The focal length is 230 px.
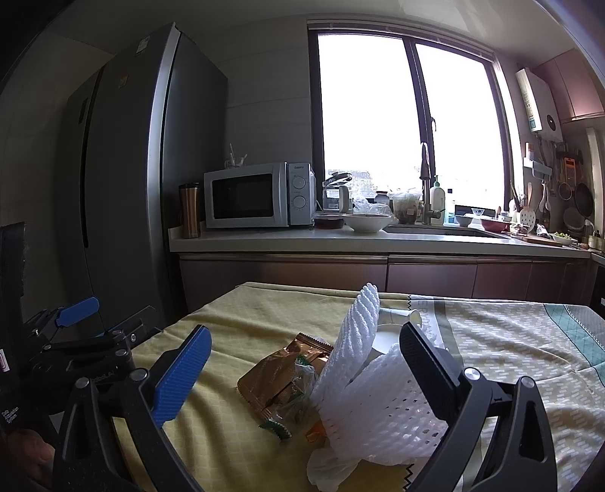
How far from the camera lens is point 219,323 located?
36.1 centimetres

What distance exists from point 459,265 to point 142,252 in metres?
1.072

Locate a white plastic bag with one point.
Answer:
[329,465]

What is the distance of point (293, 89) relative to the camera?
105.2 centimetres

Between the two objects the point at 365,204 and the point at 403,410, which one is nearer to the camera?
the point at 403,410

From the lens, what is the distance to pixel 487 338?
10.31 inches

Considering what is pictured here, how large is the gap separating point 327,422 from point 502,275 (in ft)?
2.830

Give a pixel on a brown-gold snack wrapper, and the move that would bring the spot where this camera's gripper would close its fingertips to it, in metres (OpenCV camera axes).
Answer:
[279, 375], offset (-0.026, 0.078, 0.086)

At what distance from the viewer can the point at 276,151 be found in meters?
1.155

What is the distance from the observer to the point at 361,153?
3.989 ft

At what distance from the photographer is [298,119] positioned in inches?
43.32

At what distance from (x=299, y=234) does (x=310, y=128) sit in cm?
72.5

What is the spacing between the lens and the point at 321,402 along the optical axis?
0.477 feet

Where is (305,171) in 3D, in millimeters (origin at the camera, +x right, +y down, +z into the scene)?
(4, -342, 829)

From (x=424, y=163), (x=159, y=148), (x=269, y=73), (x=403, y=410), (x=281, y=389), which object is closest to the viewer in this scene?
(x=403, y=410)

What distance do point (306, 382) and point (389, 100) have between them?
1.526 m

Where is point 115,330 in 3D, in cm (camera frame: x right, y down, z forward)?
(-12.3, 4.4, 10.9)

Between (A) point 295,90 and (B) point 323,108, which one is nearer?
(A) point 295,90

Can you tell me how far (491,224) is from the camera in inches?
36.41
